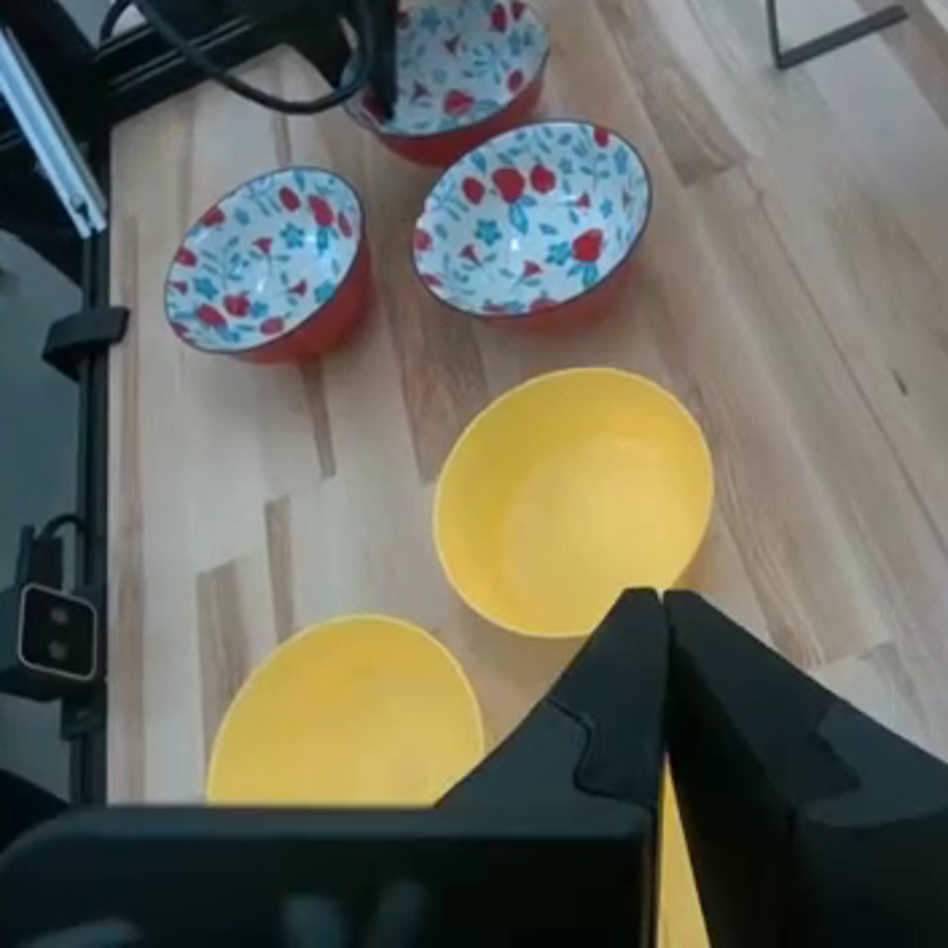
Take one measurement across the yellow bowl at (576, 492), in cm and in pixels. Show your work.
Physical span ≈ 11.9 cm
Edge pixels: (447, 571), (695, 426)
Span in pixels = √((695 - 447)² + (571 - 426)²) = 287 px
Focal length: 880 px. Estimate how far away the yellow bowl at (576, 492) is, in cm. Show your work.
Distance = focal length × physical span / span in pixels = 880 × 11.9 / 287 = 36.5 cm
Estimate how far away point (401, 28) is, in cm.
51.5
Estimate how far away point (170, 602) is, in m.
0.449
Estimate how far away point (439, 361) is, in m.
0.466
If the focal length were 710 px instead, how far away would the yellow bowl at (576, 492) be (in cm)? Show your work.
Distance = focal length × physical span / span in pixels = 710 × 11.9 / 287 = 29.4 cm
